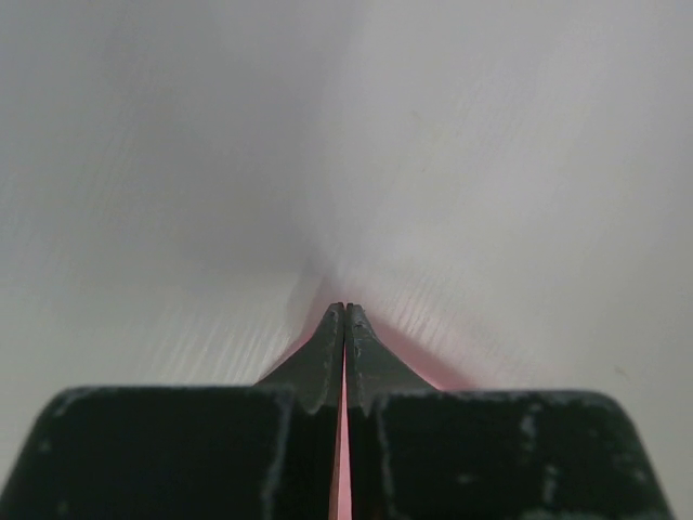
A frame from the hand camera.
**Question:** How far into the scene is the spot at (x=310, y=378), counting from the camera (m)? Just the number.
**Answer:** 0.084

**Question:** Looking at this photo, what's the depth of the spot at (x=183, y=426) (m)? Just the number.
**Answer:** 0.033

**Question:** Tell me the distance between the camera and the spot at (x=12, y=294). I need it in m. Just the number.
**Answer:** 0.148

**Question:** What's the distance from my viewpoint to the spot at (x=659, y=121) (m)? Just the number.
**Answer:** 0.165

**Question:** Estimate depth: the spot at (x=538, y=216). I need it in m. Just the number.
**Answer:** 0.167

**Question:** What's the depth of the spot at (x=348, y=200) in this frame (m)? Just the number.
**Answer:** 0.157

